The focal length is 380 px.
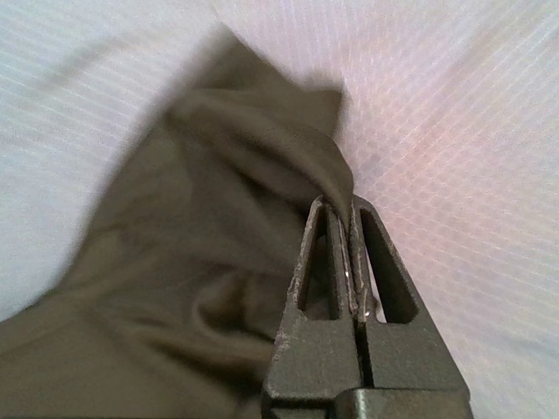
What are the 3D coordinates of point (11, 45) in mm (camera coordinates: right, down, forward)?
(-175, -108, 257)

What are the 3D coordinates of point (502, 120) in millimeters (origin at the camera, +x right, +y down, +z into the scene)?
(140, -56, 223)

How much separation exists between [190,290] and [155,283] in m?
0.021

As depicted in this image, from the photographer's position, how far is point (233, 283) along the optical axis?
0.205 meters

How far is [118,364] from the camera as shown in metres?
0.211

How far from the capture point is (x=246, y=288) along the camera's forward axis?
204mm

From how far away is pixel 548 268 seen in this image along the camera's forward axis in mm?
206

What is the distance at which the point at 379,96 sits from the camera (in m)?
0.231

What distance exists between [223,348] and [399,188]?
0.447 feet

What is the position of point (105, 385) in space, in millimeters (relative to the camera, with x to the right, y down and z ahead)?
(-93, 95, 208)

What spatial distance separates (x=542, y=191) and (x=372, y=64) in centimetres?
13.1

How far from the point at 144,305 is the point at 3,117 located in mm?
158

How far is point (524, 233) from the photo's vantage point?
0.211 meters

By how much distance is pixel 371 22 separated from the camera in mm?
237

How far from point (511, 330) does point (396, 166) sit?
0.115 m

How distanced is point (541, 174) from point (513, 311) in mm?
85

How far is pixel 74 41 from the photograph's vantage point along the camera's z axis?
0.834 ft

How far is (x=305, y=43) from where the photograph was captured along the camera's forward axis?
0.243 metres
